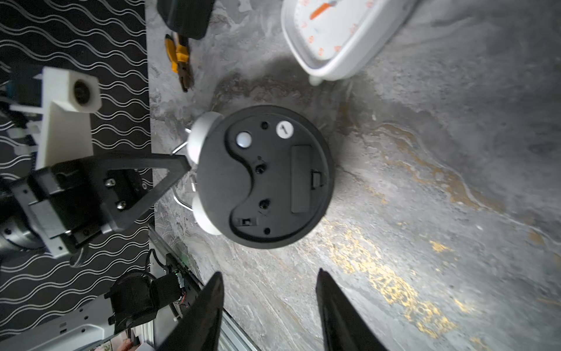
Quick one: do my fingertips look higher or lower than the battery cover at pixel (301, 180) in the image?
lower
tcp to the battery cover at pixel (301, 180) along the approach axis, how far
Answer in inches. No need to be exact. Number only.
3
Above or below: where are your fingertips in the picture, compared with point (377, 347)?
above
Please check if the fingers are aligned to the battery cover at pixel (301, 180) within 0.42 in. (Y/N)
N
